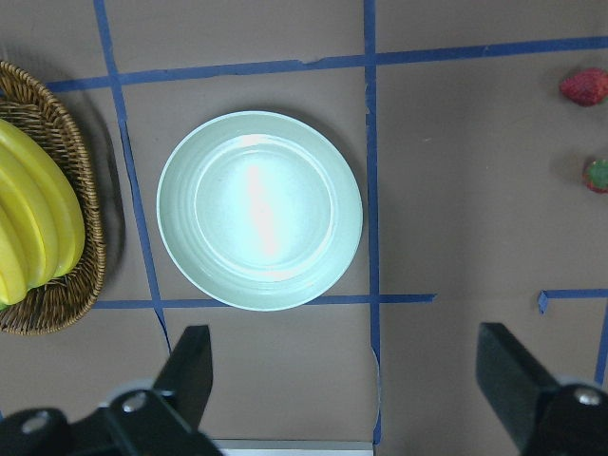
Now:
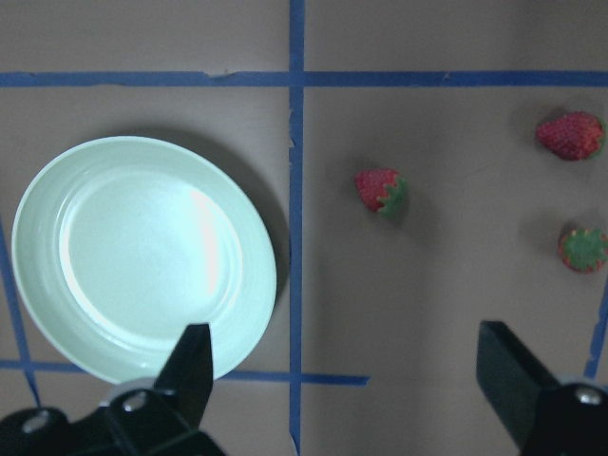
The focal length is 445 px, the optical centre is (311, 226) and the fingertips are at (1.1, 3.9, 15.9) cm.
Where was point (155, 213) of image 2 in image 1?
[264, 172]
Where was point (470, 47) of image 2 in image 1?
[504, 24]
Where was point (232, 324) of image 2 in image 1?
[324, 256]
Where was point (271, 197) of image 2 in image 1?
[353, 153]
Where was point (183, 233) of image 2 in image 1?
[287, 186]
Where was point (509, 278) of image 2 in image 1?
[545, 204]
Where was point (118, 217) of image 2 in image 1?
[234, 178]
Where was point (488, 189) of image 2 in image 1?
[524, 134]
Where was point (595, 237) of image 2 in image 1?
out of view
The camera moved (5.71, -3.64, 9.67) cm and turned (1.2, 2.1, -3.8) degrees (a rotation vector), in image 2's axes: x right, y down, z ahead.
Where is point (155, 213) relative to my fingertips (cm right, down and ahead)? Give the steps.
Same point in image 1: (264, 172)
Lens distortion: small
Without the rotation = (264, 172) rotated by (-1.2, -2.1, 3.8) degrees = (251, 178)
Disparity in x = 251 - 155 = 96 px
Pixels from centre = 251 - 311 = -60 px
Depth = (focal length * move right - pixels from centre * move ahead) / disparity = (445 * 5.71 - (-60) * 9.67) / 96 = (2540.95 - (-580.2)) / 96 = 3121.15 / 96 = 32.5 cm
Right of the camera = (x - centre x) * depth / focal length = (155 - 311) * 32.5 / 445 = -11.4 cm
Down from the camera = (y - centre y) * depth / focal length = (213 - 226) * 32.5 / 445 = -0.9 cm
From the fingertips = (right, down, depth) - fingertips = (-11.4, -0.9, 32.5) - (1.1, 3.9, 15.9) = (-12.5, -4.8, 16.6) cm
Between the fingers? no
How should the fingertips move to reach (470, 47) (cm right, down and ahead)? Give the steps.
Same point in image 1: (504, 24)
Lens distortion: small
Without the rotation = (504, 24) rotated by (-1.2, -2.1, 3.8) degrees = (496, 50)
Disparity in x = 496 - 470 = 26 px
Pixels from centre = 496 - 311 = 185 px
Depth = (focal length * move right - pixels from centre * move ahead) / disparity = (445 * 5.71 - 185 * 9.67) / 26 = (2540.95 - 1788.95) / 26 = 752 / 26 = 28.9 cm
Right of the camera = (x - centre x) * depth / focal length = (470 - 311) * 28.9 / 445 = 10.3 cm
Down from the camera = (y - centre y) * depth / focal length = (47 - 226) * 28.9 / 445 = -11.6 cm
From the fingertips = (right, down, depth) - fingertips = (10.3, -11.6, 28.9) - (1.1, 3.9, 15.9) = (9.2, -15.5, 13.0) cm
Between the fingers? no
